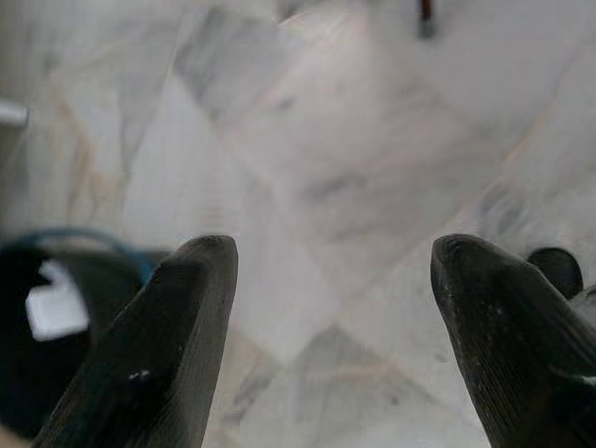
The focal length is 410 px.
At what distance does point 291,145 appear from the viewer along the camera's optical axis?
0.704 m

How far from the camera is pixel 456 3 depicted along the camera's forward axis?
1.919 ft

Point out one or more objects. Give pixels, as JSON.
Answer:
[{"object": "black rubbish bin", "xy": [56, 329]}]

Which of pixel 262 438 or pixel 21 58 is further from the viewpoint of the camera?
pixel 21 58

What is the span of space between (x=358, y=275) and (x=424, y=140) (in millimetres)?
239

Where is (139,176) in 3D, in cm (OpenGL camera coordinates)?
(-34.2, 10.3, -86.1)

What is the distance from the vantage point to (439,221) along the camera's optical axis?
0.605m

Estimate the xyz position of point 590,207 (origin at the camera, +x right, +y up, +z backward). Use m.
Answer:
(0.395, 0.023, -0.530)

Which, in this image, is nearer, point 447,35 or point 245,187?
point 447,35

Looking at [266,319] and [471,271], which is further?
[266,319]

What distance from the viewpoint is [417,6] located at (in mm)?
605

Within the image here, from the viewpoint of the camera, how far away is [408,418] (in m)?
0.641

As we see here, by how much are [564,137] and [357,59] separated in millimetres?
330

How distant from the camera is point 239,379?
0.774m

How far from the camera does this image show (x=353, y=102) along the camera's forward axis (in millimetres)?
656

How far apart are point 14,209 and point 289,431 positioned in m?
0.871

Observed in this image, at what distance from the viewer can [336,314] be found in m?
0.681

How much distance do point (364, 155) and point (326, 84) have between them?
0.138m
